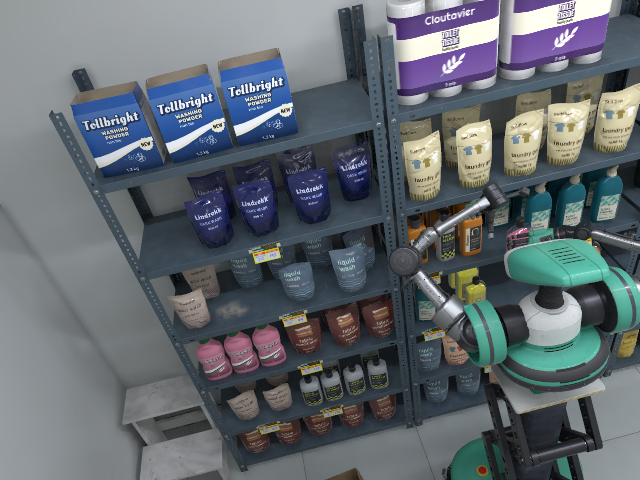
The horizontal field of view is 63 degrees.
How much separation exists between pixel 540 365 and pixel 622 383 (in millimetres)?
1569

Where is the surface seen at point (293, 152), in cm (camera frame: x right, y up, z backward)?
(-9.5, 31.3, -185.2)

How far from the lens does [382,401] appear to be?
8.470 ft

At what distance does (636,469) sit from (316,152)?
2.026 meters

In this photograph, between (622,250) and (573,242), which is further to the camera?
(622,250)

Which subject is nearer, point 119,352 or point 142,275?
point 142,275

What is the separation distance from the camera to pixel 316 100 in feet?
5.763

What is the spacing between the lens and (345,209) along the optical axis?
6.138 ft

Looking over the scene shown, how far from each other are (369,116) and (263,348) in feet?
3.522

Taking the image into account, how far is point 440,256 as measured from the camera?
2041 millimetres

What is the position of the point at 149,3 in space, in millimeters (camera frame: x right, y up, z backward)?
(-529, 733, -1606)

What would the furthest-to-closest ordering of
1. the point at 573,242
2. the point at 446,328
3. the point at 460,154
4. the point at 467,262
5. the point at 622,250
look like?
the point at 622,250 → the point at 467,262 → the point at 460,154 → the point at 446,328 → the point at 573,242

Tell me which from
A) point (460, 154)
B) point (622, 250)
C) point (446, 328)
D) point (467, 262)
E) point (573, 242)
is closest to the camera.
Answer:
point (573, 242)

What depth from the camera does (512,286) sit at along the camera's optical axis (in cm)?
233.1

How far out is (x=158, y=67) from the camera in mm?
1727

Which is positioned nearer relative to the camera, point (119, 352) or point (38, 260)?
point (38, 260)

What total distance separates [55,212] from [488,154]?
1.614 metres

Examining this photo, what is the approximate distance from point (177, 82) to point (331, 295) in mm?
999

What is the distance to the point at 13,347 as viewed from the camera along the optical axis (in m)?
1.785

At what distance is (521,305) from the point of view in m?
1.513

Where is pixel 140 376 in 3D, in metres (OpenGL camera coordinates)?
(-0.908, -0.691, -2.622)

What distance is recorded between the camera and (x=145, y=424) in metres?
2.564

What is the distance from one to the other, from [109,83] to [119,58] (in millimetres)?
95
